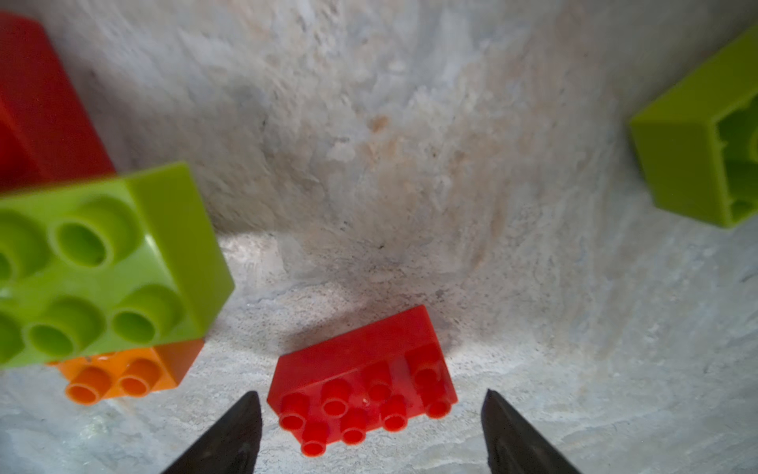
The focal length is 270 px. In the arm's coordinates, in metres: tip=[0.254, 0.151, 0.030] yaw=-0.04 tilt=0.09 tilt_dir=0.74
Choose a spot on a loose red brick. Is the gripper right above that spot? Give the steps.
Loose red brick: pixel (360, 381)
Going straight down, the gripper lands at: (369, 402)
Offset right in the picture ≈ -0.003 m
Offset up in the picture ≈ 0.009 m
Picture right, in the arm's axes = (cos(yaw), sin(yaw)) = (cos(-0.04), sin(-0.04)) = (0.999, -0.040)
Picture up, in the arm's axes = (-sin(yaw), cos(yaw)) = (0.040, 0.999)
Move = offset right * picture right + offset up * picture up = -0.003 * (0.999, -0.040) + 0.009 * (0.040, 0.999) = (-0.003, 0.009) m
New position = tip + move = (0.254, 0.151) + (-0.003, 0.009) = (0.251, 0.160) m
Distance to move = sqrt((-0.003)^2 + 0.009^2) = 0.009 m
Lined up (within 0.02 m)? 0.009 < 0.02, so yes
